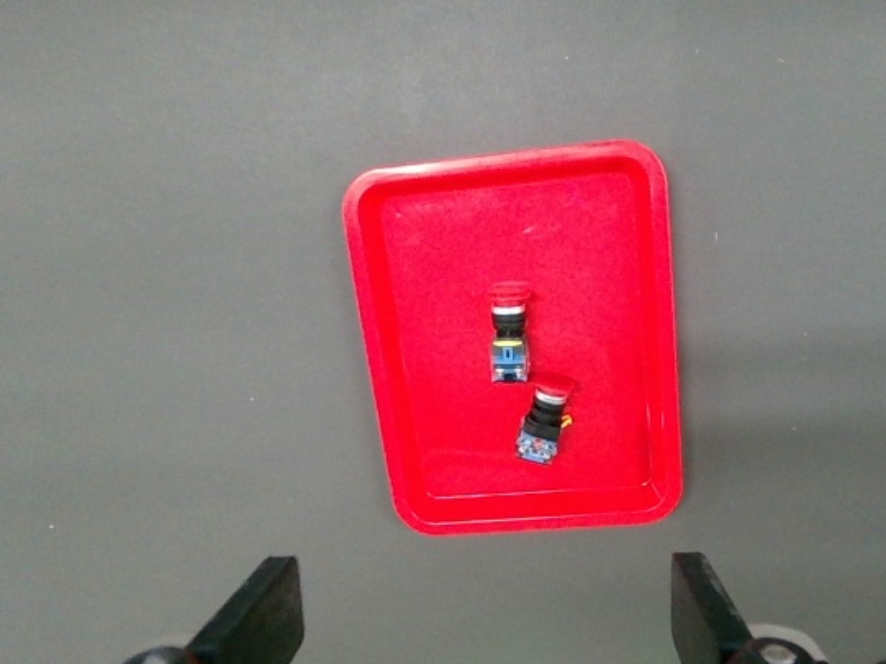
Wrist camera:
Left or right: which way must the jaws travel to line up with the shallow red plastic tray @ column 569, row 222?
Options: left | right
right
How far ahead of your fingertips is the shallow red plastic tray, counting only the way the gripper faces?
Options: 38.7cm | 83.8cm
38.7cm
